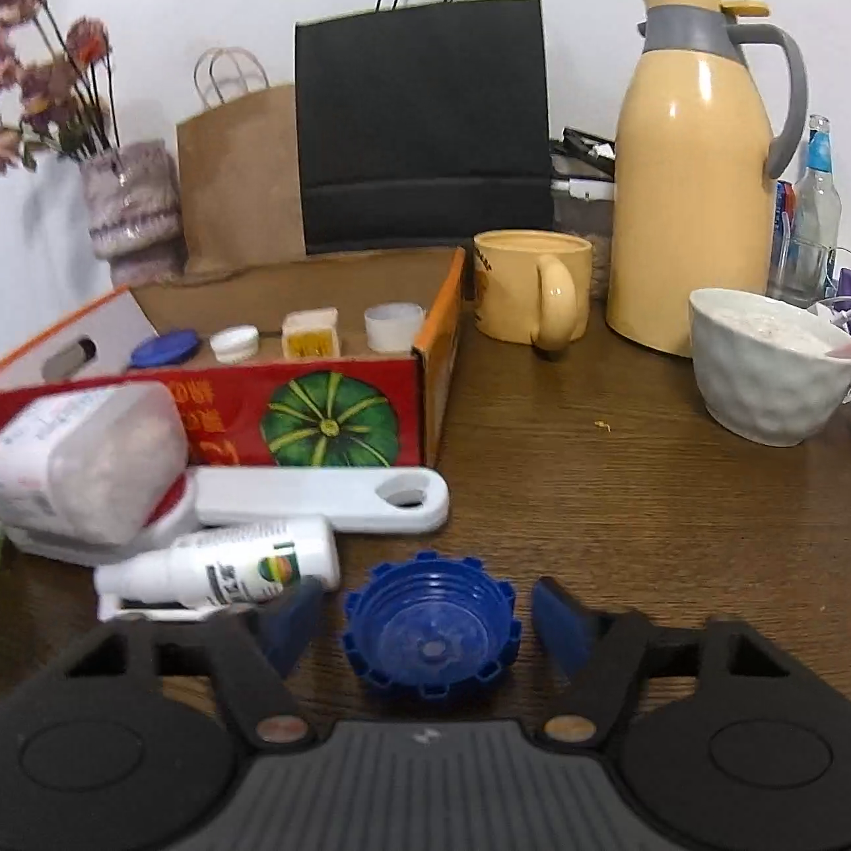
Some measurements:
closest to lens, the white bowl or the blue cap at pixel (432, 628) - The blue cap
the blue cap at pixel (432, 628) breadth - 5cm
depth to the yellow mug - 33cm
